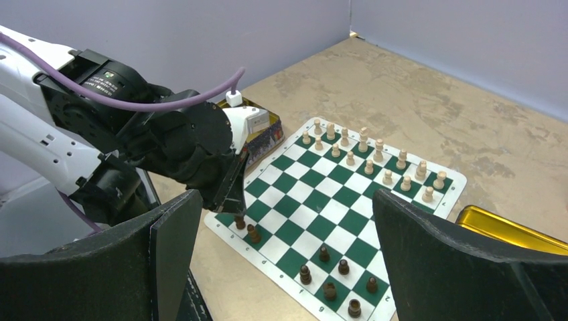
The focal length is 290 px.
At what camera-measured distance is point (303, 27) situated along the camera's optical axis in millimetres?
836

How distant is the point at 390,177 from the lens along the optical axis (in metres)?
0.50

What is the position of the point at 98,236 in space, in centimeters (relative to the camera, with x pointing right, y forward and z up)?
(-5.6, 8.5, -2.1)

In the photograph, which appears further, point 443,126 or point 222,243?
point 443,126

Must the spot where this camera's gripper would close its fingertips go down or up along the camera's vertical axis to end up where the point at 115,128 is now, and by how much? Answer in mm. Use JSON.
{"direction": "up", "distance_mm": 51}

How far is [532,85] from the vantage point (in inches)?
22.97

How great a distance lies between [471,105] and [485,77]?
0.316ft

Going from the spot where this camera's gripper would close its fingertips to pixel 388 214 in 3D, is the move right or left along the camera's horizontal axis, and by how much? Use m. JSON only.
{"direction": "right", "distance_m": 0.045}

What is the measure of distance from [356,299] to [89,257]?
362 mm

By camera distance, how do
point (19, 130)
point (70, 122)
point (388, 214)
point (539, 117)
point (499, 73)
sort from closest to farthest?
point (388, 214) < point (70, 122) < point (19, 130) < point (539, 117) < point (499, 73)

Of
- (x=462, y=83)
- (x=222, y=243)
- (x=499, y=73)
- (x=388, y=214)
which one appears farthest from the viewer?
(x=462, y=83)

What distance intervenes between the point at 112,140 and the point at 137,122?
3.2 centimetres

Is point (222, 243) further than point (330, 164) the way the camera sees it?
No

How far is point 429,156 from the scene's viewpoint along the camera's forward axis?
21.20 inches

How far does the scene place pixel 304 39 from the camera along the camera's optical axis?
86.4 cm

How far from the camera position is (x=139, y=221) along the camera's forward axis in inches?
3.97

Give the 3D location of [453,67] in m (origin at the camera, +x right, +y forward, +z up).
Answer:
(0.404, 0.708, 0.241)

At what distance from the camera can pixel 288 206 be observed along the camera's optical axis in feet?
1.68

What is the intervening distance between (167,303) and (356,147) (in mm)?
514

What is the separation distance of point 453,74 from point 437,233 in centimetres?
77.0

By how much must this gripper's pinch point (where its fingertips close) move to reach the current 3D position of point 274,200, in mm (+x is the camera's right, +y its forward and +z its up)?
(-26, 373, -49)

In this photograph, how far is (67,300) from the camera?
60 millimetres

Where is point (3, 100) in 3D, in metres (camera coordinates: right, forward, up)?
(-0.351, 0.353, 0.079)

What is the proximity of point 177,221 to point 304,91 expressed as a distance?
66.5 cm

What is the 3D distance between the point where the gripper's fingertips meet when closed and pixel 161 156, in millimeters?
218

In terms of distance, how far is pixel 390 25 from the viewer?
0.80 meters

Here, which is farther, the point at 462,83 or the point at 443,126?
the point at 462,83
